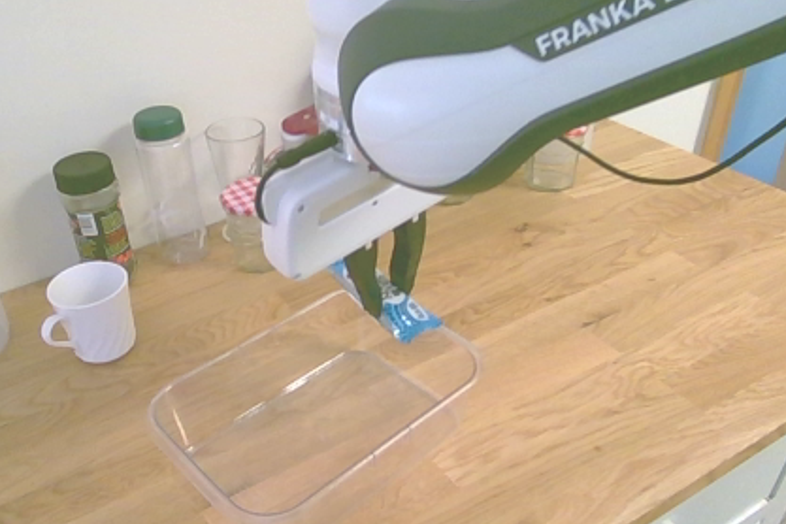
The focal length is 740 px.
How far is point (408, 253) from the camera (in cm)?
60.0
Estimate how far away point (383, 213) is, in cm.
54.0
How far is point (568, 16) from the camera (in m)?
0.279
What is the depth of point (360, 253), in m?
0.570
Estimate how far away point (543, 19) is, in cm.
28.4
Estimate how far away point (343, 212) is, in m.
0.514
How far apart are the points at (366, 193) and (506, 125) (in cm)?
20.8
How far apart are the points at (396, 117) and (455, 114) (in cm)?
2.7
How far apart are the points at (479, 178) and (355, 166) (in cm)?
16.4
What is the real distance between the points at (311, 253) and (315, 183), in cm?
5.6
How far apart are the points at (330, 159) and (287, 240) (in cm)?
6.2
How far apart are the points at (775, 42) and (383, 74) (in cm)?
14.8
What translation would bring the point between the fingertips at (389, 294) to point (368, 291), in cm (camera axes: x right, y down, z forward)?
-2.0, -0.3, -2.3
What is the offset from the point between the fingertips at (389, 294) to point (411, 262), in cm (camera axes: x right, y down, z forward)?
1.6, -2.6, -2.7
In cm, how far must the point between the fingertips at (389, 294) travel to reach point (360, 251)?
8.6
